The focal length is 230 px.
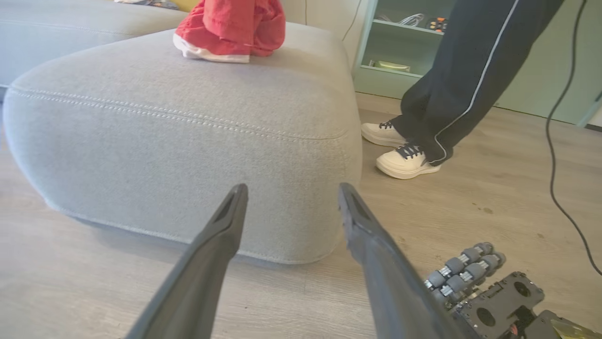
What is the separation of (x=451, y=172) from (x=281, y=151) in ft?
2.915

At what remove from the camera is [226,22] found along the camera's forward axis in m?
0.330

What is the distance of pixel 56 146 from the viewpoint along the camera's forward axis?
310mm

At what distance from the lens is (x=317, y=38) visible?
0.726 meters

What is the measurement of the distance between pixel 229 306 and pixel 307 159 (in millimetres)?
333

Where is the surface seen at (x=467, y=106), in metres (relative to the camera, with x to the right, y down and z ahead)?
(0.477, -0.163, 0.643)

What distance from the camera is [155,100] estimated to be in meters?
0.292

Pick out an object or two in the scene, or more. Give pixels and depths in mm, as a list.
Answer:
- bright red soft clothing [230,28]: 336 mm

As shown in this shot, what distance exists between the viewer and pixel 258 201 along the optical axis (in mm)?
311

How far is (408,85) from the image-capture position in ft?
4.841

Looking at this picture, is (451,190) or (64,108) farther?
(451,190)

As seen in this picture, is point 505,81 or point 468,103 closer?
point 505,81

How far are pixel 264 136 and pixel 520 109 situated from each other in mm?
2206

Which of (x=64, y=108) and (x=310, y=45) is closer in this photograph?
(x=64, y=108)

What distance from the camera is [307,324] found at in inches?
16.45

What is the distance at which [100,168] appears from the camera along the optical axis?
0.321 m

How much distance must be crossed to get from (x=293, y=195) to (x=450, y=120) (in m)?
0.640

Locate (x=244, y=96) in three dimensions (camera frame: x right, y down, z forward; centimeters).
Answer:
(-7.3, -8.9, 30.8)
